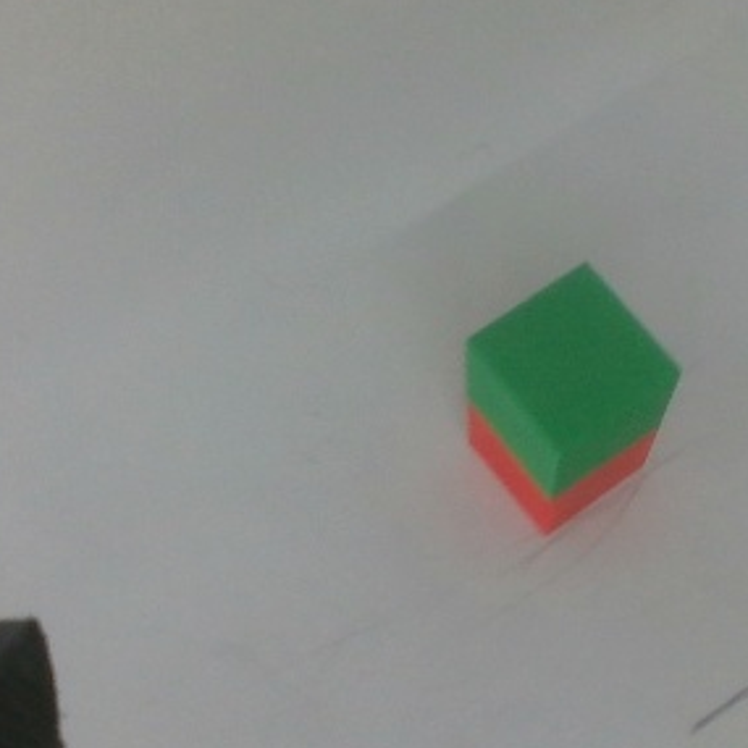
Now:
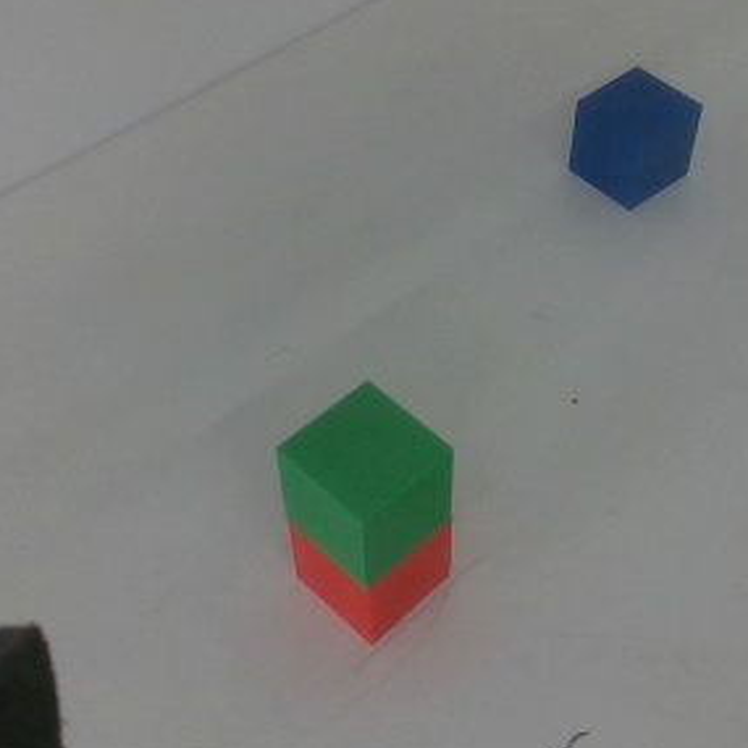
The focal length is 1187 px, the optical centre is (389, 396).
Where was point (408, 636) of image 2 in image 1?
[587, 533]
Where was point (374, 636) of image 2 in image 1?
[549, 526]
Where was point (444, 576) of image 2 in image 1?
[638, 467]
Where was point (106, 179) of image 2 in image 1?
out of view
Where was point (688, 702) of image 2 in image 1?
out of view
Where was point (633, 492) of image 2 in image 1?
out of view
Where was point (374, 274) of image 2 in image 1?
[604, 49]
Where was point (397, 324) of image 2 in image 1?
[624, 123]
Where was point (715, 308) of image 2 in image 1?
out of view
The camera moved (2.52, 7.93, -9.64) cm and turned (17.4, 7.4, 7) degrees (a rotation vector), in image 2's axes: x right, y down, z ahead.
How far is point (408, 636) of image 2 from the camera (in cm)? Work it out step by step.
In image 1: (587, 533)
Lens distortion: small
With the camera's turn undone = (587, 533) rotated by (-17.4, -7.4, -7) degrees = (480, 900)
Disparity in y = 900 - 636 = 264 px
Pixels from centre = 900 - 396 = 504 px
Depth = (focal length * move down - pixels from centre * move ahead) / disparity = (1187 * 7.93 - 504 * (-9.64)) / 264 = (9412.91 - (-4858.56)) / 264 = 14271.47 / 264 = 54.1 cm
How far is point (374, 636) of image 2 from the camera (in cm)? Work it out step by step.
In image 1: (549, 526)
Lens distortion: small
With the camera's turn undone = (549, 526) rotated by (-17.4, -7.4, -7) degrees = (440, 899)
Disparity in y = 899 - 636 = 263 px
Pixels from centre = 899 - 396 = 503 px
Depth = (focal length * move down - pixels from centre * move ahead) / disparity = (1187 * 7.93 - 503 * (-9.64)) / 263 = (9412.91 - (-4848.92)) / 263 = 14261.83 / 263 = 54.2 cm
